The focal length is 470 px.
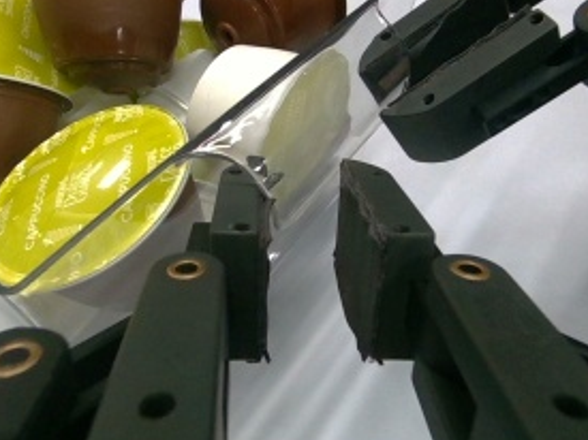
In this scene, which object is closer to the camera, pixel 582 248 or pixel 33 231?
pixel 33 231

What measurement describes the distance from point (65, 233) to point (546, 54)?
0.349ft

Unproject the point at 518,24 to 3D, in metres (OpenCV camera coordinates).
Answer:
(0.049, -0.043, 0.101)

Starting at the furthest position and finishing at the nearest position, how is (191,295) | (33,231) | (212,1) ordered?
(212,1) > (33,231) > (191,295)

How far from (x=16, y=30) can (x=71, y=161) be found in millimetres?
69

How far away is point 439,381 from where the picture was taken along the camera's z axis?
6.7 centimetres

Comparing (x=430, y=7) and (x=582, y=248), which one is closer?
(x=430, y=7)

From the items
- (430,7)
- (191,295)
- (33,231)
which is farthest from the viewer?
(430,7)

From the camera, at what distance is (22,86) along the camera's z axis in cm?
12.2

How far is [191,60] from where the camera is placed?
6.69 inches

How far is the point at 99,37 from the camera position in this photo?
0.437ft

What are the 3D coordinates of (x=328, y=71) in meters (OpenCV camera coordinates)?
(0.008, -0.035, 0.109)

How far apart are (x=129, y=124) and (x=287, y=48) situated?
7.1 cm

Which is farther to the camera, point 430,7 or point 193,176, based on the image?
point 430,7

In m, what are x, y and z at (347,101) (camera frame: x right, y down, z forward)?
(0.014, -0.031, 0.119)

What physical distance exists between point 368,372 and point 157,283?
0.123 meters

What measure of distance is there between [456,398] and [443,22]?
94 millimetres

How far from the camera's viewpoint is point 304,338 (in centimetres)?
17.2

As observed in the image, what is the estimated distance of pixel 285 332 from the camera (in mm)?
173

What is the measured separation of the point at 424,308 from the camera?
6.8cm

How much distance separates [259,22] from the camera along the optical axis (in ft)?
0.489

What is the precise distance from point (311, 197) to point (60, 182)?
0.200 feet

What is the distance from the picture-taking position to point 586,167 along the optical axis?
0.237 m
